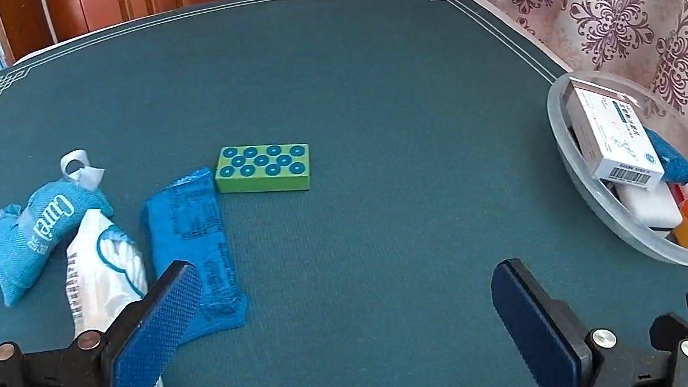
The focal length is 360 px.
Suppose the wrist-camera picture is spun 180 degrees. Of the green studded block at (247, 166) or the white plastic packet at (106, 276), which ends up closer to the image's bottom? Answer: The green studded block.
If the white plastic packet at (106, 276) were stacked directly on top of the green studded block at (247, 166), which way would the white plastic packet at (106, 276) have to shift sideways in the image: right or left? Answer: Right.
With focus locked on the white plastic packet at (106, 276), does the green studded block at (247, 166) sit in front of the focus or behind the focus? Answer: Behind the focus.
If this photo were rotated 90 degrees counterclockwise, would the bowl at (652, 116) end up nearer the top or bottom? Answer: Top.
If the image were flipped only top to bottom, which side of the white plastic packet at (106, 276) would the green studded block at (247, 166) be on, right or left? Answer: Right.
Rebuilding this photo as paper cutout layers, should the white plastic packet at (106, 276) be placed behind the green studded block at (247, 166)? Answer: No.
